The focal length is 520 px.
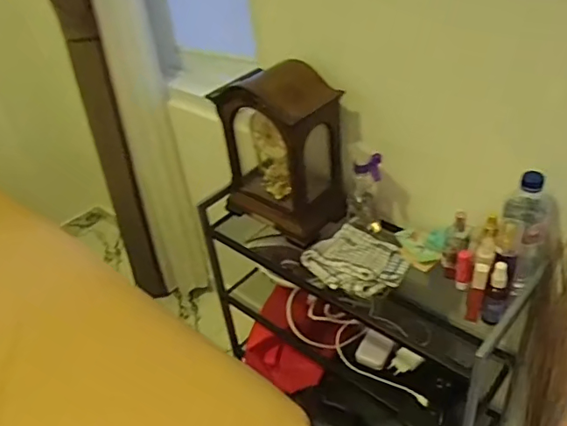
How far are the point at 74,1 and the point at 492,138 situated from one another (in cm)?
102.2

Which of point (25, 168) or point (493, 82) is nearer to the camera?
point (493, 82)

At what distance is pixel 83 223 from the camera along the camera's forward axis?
2.228 m

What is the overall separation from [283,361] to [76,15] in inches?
38.86

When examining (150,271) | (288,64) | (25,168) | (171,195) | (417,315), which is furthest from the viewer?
(25,168)

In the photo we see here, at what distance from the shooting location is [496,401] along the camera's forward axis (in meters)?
1.068

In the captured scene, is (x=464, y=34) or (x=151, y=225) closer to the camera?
(x=464, y=34)

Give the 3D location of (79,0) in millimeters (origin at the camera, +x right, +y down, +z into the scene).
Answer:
(-501, -520, 1264)

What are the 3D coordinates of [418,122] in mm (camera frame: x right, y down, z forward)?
(263, -176, 1003)

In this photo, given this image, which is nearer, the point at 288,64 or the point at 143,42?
the point at 288,64

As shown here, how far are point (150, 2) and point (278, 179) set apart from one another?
631 millimetres

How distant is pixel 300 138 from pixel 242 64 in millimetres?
495

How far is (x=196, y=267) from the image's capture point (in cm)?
176.6

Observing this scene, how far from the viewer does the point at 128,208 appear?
5.390 ft

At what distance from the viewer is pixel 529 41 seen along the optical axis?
2.320 ft

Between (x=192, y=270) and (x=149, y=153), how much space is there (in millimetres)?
456

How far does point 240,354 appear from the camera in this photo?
4.216 ft

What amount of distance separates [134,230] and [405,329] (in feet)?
3.261

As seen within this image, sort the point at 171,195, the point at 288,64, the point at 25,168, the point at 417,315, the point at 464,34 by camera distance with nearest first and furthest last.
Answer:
the point at 464,34, the point at 288,64, the point at 417,315, the point at 171,195, the point at 25,168

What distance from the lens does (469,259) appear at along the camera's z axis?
833mm

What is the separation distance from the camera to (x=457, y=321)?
41.76 inches

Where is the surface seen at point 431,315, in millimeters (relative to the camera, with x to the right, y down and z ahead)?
(316, 218, 1101)

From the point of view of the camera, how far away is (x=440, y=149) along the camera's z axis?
1.041m
